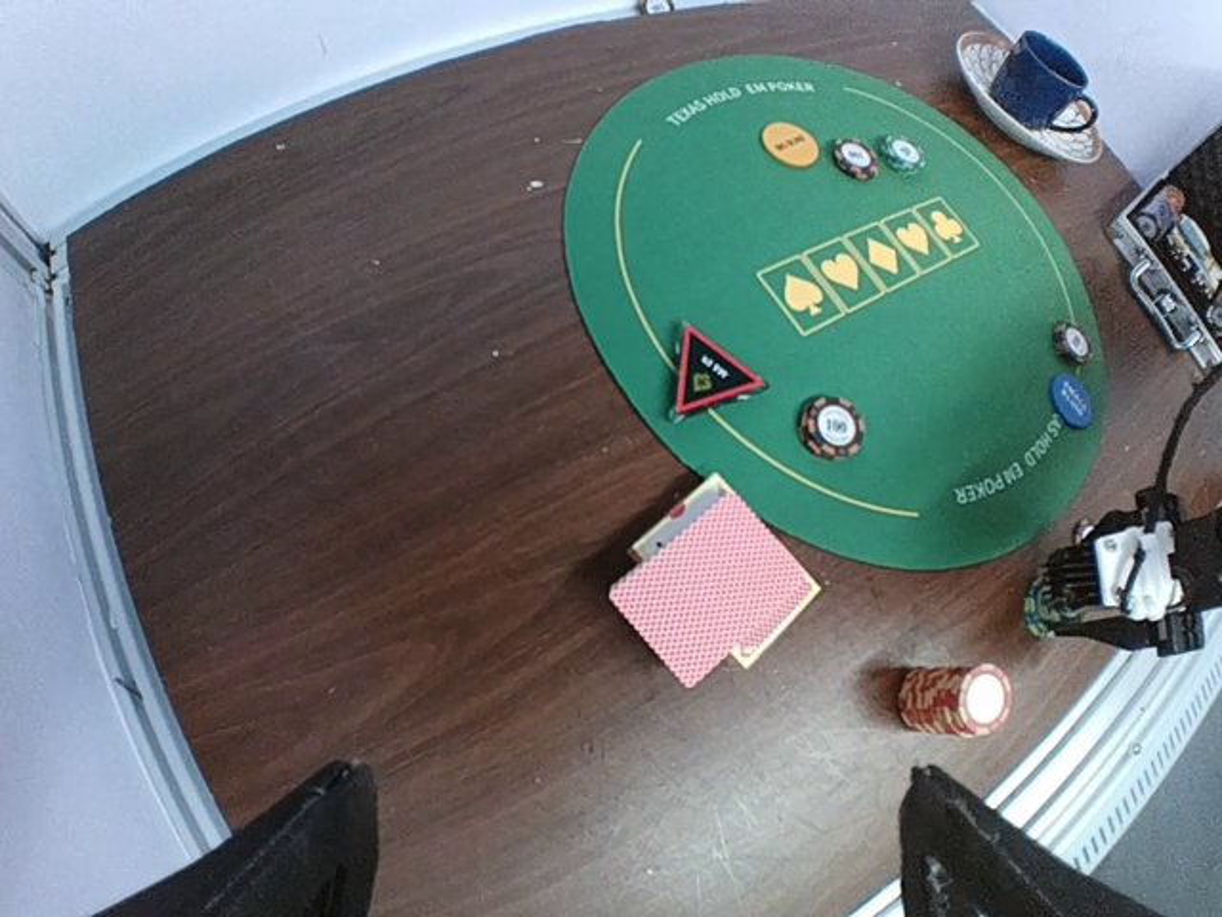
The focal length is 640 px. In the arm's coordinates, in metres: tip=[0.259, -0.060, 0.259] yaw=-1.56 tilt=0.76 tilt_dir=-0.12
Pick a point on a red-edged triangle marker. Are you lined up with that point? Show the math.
Red-edged triangle marker: pixel (715, 377)
Going straight down, the gripper lands at: (574, 722)
Gap right in the image ≈ 0.079 m
Gap up in the image ≈ 0.203 m
Image right, in the arm's axes = (cos(yaw), sin(yaw)) = (cos(-1.56), sin(-1.56)) = (0.011, -1.000)
Image up, in the arm's axes = (-sin(yaw), cos(yaw)) = (1.000, 0.011)
Move = gap right × image right + gap up × image up = 0.079 × (0.011, -1.000) + 0.203 × (1.000, 0.011) = (0.204, -0.077) m
Target = tip + move = (0.259, -0.060) + (0.204, -0.077) = (0.463, -0.137) m
Distance to move = √(0.204² + (-0.077)²) = 0.218 m
Lined up (within 0.02 m)? 0.218 ≥ 0.02, so no
